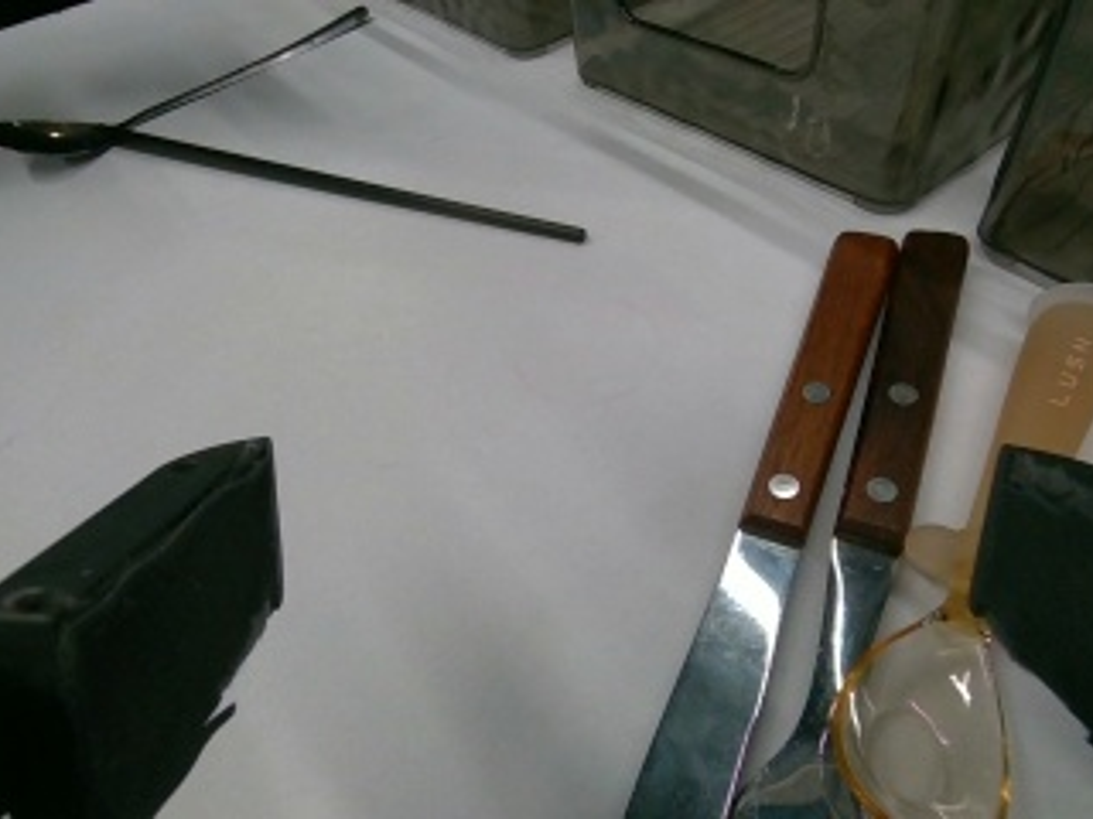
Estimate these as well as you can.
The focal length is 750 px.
To get the darker brown wooden handle at (x=896, y=424) out of the picture by the longest sideways route, do I slide it right or left? -> left
Which way should the darker brown wooden handle at (x=896, y=424) be pushed to move it toward the middle of the photo, right or left? -> left
